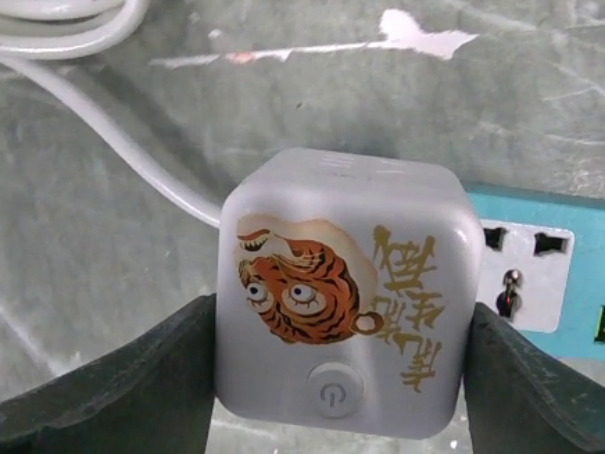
In this image, the depth of the tiger-printed cube socket at pixel (344, 249) is roughly 12 centimeters.
In this image, the depth of pixel (425, 435) is roughly 13 centimeters.
In this image, the depth of pixel (336, 311) is roughly 13 centimeters.
In this image, the depth of pixel (527, 413) is roughly 9 centimeters.
In this image, the depth of pixel (494, 229) is roughly 18 centimeters.
